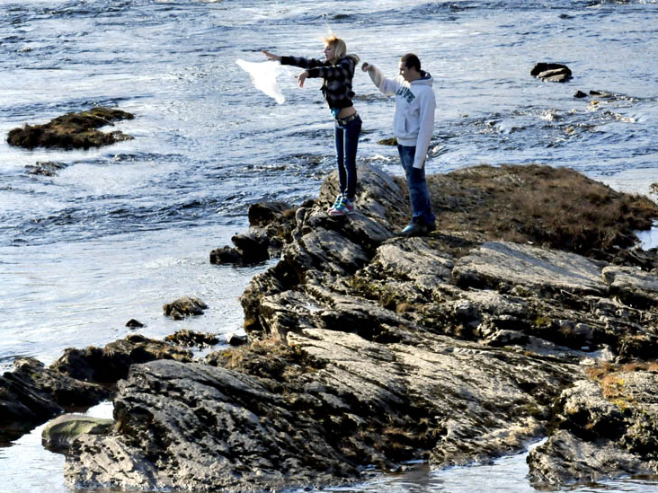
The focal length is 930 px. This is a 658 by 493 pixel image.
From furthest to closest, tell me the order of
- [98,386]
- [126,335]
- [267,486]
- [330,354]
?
[126,335] > [98,386] > [330,354] > [267,486]

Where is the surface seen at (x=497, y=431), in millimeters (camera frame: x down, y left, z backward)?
(2063, -1877, -10376)

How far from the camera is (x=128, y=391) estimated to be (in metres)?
10.7

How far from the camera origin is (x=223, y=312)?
721 inches

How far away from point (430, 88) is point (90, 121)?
3020 cm

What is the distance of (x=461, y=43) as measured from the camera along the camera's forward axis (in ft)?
190

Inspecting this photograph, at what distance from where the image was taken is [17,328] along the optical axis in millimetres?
18595

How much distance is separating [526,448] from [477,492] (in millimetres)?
1497

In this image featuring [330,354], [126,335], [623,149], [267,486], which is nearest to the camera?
[267,486]

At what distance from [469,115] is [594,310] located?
2746 cm

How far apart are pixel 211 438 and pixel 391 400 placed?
2200mm

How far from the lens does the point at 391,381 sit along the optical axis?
36.5 feet

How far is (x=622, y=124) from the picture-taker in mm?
35173

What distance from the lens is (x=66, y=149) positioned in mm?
38740

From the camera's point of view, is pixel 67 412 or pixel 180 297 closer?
pixel 67 412

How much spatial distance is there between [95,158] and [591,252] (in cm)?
2355

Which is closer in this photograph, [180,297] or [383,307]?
[383,307]

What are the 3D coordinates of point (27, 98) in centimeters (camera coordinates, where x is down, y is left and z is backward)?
(-789, 1605, -4927)

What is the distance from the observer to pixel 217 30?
68.5 meters

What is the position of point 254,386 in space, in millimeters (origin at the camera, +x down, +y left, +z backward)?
(1641, 868, -10865)

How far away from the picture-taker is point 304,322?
43.4ft

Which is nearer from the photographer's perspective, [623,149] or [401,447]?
[401,447]

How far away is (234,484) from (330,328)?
4080 millimetres
